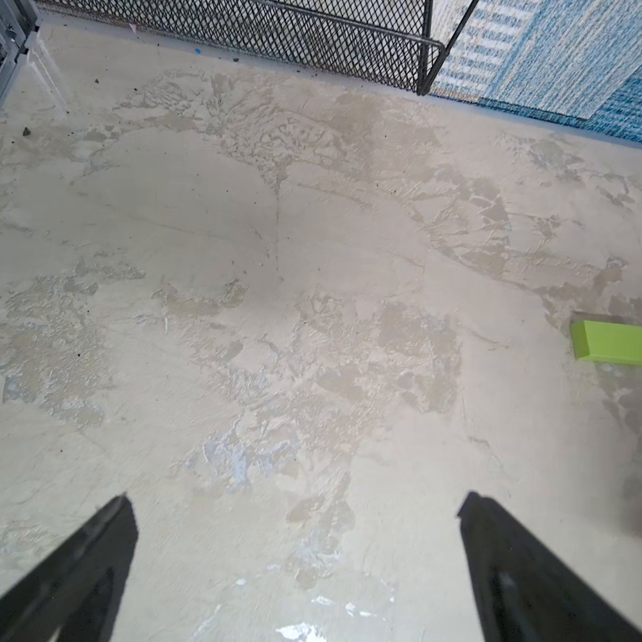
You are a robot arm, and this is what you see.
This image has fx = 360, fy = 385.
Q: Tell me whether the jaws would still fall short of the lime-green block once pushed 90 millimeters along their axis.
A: Yep
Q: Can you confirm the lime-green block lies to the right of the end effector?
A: Yep
